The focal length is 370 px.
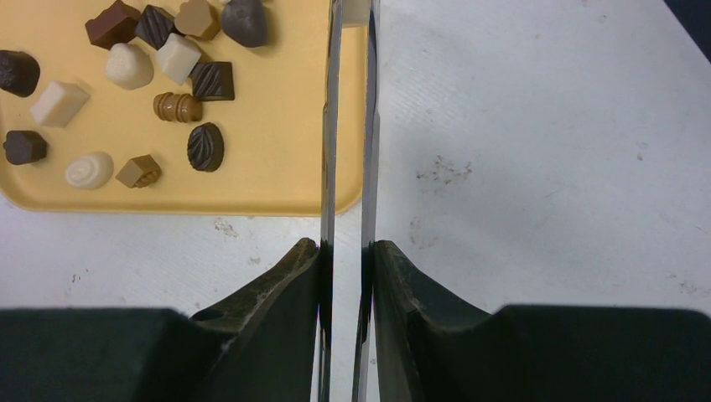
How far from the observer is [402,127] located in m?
0.254

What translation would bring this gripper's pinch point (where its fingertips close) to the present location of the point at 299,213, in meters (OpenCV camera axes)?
(-0.036, -0.009, 0.117)

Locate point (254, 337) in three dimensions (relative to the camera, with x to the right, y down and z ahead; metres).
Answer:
(-0.013, 0.019, 0.049)

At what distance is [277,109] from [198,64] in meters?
0.061

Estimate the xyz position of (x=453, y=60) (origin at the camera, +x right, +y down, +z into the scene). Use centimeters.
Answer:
(6.7, -9.3, 24.1)

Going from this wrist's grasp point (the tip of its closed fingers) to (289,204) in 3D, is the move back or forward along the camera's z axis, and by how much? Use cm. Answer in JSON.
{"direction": "forward", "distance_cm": 12.3}

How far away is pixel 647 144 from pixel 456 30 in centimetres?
14.5

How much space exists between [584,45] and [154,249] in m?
0.348

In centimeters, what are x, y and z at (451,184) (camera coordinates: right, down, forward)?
(6.9, -1.1, 25.6)

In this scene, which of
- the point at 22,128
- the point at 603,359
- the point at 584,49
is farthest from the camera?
the point at 22,128

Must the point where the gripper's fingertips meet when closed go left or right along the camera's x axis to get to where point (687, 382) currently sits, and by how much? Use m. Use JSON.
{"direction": "right", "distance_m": 0.031}

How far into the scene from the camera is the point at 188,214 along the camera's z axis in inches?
11.38

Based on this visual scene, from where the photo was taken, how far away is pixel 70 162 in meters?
0.292

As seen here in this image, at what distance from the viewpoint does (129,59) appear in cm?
25.3

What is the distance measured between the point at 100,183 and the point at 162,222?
0.185ft

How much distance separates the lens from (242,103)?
0.264m

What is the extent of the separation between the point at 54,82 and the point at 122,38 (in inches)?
2.36

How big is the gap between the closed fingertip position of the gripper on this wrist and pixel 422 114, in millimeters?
137

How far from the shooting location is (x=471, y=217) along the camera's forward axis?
0.259 meters

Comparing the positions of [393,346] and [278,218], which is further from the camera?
[278,218]

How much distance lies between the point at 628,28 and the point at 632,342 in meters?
0.270

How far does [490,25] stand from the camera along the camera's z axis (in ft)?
0.768

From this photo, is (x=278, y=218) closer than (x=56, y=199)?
Yes

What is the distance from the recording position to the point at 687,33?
0.220 meters

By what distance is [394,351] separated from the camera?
0.075 metres

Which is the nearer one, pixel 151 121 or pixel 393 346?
pixel 393 346

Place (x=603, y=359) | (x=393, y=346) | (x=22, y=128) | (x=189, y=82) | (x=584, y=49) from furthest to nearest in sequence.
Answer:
(x=22, y=128) > (x=189, y=82) > (x=584, y=49) > (x=393, y=346) > (x=603, y=359)
